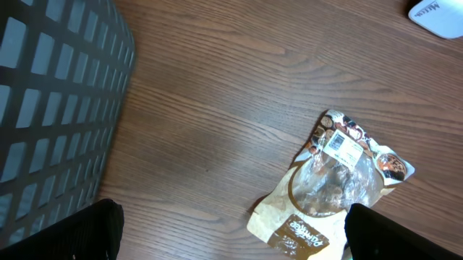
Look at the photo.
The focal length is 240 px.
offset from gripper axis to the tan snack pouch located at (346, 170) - Right by 17 centimeters / down by 13 centimeters
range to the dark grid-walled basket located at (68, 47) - 18 centimeters
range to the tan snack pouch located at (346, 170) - 34 centimeters
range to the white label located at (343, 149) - 35 centimeters
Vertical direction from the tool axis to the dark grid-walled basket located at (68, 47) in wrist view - Up
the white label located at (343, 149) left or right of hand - Right
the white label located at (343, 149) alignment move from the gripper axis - Right by 16 centimeters / down by 11 centimeters
